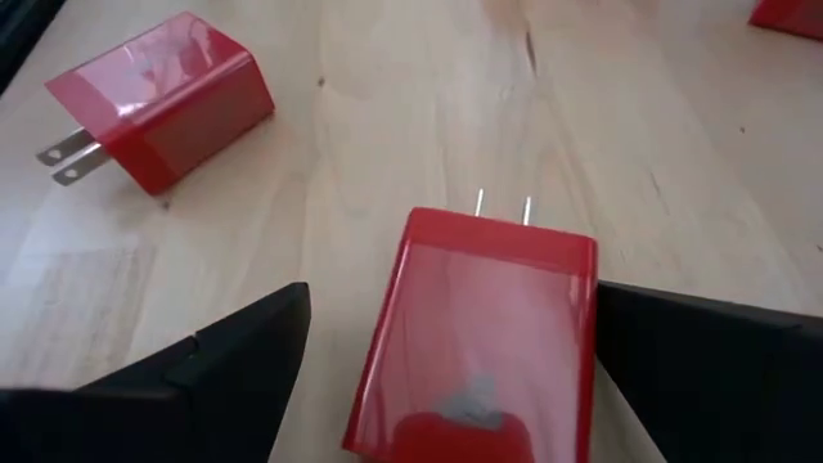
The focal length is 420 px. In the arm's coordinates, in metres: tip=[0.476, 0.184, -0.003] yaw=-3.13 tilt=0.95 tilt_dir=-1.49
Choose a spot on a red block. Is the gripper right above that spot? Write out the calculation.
Red block: pixel (479, 380)
Going straight down, the gripper lands at: (450, 301)
Error right in the image ≈ 0.004 m
Error up in the image ≈ -0.024 m
Image right, in the arm's axes = (cos(yaw), sin(yaw)) = (cos(-3.13), sin(-3.13)) = (-1.000, -0.012)
Image up, in the arm's axes = (-sin(yaw), cos(yaw)) = (0.012, -1.000)
Move = error right × image right + error up × image up = 0.004 × (-1.000, -0.012) + (-0.024) × (0.012, -1.000) = (-0.004, 0.024) m
New position = tip + move = (0.476, 0.184) + (-0.004, 0.024) = (0.472, 0.208) m
Distance to move = √((-0.004)² + 0.024²) = 0.024 m
Lined up (within 0.02 m)? 0.024 ≥ 0.02, so no
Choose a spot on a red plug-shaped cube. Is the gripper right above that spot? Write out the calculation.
Red plug-shaped cube: pixel (167, 97)
Going straight down, the gripper lands at: (450, 301)
Error right in the image ≈ -0.086 m
Error up in the image ≈ 0.063 m
Image right, in the arm's axes = (cos(yaw), sin(yaw)) = (cos(-3.13), sin(-3.13)) = (-1.000, -0.012)
Image up, in the arm's axes = (-sin(yaw), cos(yaw)) = (0.012, -1.000)
Move = error right × image right + error up × image up = -0.086 × (-1.000, -0.012) + 0.063 × (0.012, -1.000) = (0.087, -0.062) m
New position = tip + move = (0.476, 0.184) + (0.087, -0.062) = (0.563, 0.122) m
Distance to move = √(0.087² + (-0.062)²) = 0.107 m
Lined up (within 0.02 m)? 0.107 ≥ 0.02, so no
